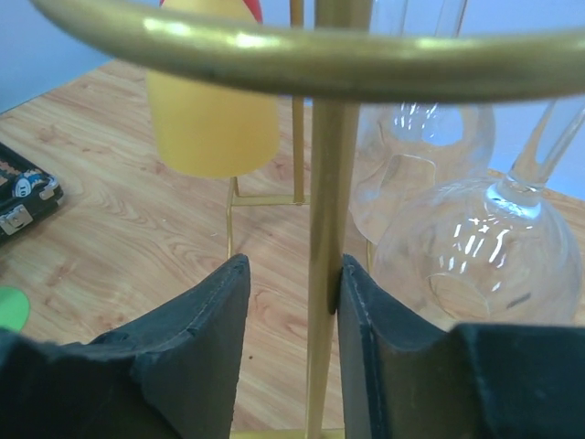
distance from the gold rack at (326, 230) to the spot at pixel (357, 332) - 1.5 inches.
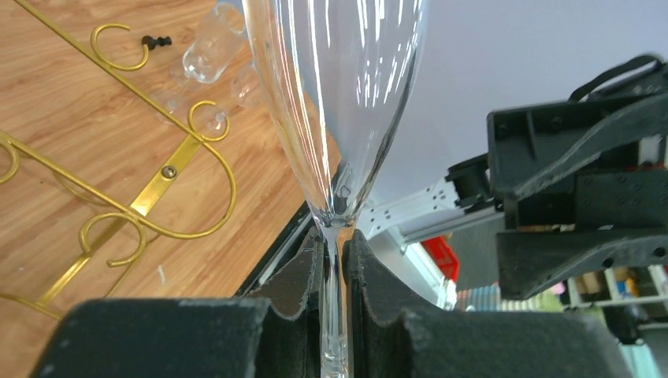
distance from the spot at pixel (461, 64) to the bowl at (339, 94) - 28.7 inches.
